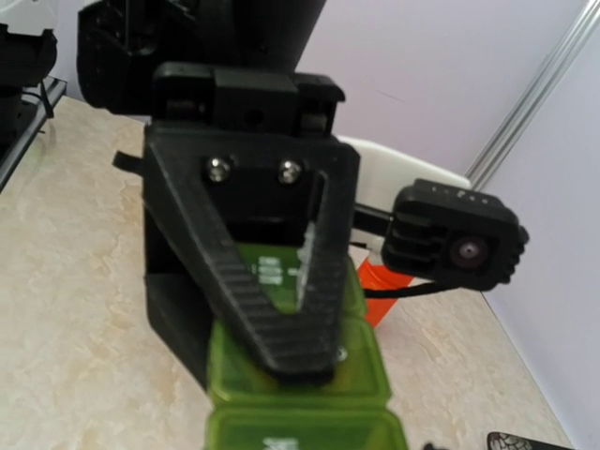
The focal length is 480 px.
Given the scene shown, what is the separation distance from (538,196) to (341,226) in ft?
2.465

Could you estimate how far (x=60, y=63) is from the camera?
656 mm

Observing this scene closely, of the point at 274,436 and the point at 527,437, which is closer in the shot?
the point at 274,436

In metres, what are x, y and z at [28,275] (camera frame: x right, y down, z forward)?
(-0.225, 0.042, 0.371)

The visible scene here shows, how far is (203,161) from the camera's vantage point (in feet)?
0.429

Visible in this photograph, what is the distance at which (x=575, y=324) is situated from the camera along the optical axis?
2.055 feet

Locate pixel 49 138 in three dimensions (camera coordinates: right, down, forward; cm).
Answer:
(-29.9, -10.5, 53.8)

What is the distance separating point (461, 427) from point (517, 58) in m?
0.636

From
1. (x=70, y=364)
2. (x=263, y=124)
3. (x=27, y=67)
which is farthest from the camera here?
(x=27, y=67)

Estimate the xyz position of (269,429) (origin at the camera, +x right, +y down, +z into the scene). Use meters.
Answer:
(-0.005, 0.039, 0.087)

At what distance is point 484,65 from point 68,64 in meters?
0.681

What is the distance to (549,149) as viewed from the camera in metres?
0.764

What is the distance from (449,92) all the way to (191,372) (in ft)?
2.540

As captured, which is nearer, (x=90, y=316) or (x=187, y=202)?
(x=187, y=202)

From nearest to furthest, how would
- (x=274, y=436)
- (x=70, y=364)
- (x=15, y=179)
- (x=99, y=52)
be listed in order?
(x=274, y=436) → (x=99, y=52) → (x=70, y=364) → (x=15, y=179)

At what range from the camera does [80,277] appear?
15.67 inches

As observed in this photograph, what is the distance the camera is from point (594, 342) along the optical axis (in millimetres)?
590

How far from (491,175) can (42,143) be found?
767 millimetres

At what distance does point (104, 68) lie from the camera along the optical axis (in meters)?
0.242

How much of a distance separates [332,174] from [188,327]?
0.212 feet

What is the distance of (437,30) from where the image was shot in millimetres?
726

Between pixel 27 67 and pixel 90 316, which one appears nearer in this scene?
pixel 90 316

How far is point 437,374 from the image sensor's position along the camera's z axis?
0.534 m
